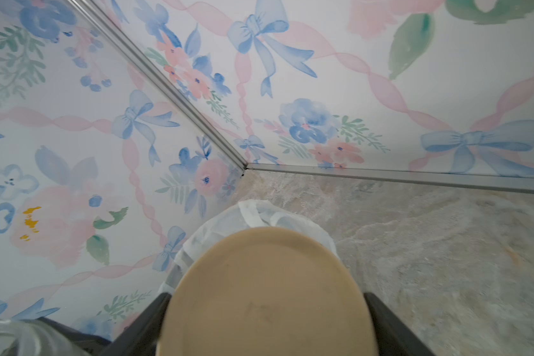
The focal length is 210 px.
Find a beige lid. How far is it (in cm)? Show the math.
Location: (267, 310)
Endpoints: (170, 300), (364, 300)
Size in the image = 364 − 170 = 194 px
Actual size ≈ 7.3 cm
Depth = focal length × actual size ÷ size in the image = 210 × 7.3 ÷ 194 = 7.9 cm
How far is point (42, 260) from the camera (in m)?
0.508
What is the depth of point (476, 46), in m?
0.267
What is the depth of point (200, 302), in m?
0.081
